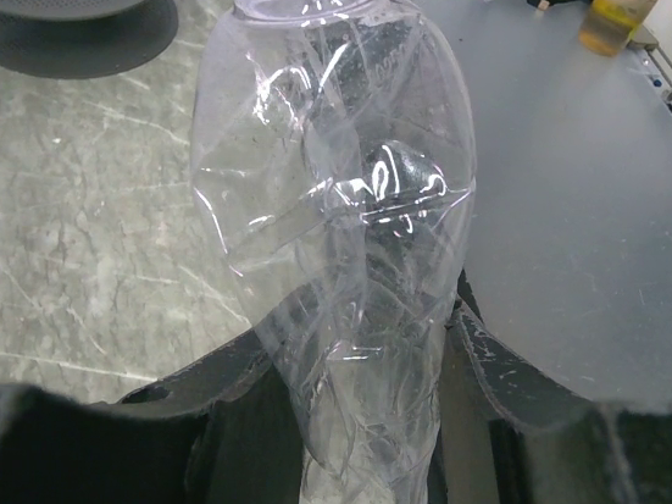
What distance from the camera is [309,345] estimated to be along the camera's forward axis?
0.102m

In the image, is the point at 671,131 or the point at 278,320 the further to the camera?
the point at 671,131

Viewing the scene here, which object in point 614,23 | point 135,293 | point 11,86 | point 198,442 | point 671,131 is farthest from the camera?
point 614,23

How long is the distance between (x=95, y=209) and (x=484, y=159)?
37.1 cm

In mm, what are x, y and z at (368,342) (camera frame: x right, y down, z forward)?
(7, 18, 103)

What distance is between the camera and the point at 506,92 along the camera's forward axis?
618 millimetres

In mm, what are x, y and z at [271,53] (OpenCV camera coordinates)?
(-10, -31, 83)

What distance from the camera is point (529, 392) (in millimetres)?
77

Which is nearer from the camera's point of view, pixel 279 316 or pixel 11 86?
pixel 279 316

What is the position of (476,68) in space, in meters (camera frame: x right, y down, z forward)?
(0.174, -0.227, 0.631)

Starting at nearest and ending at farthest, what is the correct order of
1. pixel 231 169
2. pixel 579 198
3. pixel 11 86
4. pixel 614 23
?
pixel 231 169 → pixel 11 86 → pixel 579 198 → pixel 614 23

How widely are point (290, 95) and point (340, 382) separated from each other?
55 millimetres

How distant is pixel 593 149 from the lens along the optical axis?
1.929ft

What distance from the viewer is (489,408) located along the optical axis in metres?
0.070

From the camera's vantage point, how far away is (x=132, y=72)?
0.539 metres

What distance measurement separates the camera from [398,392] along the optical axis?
11.2 cm

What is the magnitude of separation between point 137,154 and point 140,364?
0.641ft

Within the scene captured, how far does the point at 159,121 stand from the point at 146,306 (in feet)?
0.629

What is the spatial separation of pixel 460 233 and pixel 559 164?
518mm

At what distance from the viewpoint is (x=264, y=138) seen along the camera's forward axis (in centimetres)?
8.7

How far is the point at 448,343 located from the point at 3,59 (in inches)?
22.11

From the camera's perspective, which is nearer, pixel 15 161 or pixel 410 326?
pixel 410 326

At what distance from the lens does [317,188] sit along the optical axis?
0.090 meters
